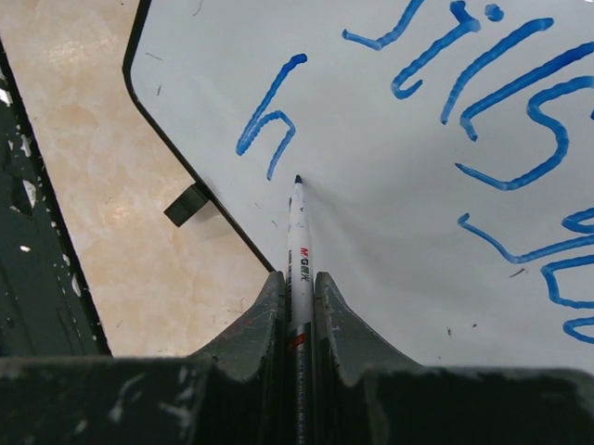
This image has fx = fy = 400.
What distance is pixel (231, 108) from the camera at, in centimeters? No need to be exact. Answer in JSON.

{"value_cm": 19}

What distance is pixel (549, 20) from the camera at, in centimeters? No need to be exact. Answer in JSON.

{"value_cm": 10}

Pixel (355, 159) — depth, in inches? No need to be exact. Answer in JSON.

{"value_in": 6}

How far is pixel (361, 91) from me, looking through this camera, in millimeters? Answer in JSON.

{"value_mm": 145}

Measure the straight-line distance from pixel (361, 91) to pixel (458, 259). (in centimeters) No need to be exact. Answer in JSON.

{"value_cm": 8}

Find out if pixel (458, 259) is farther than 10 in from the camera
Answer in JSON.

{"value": false}

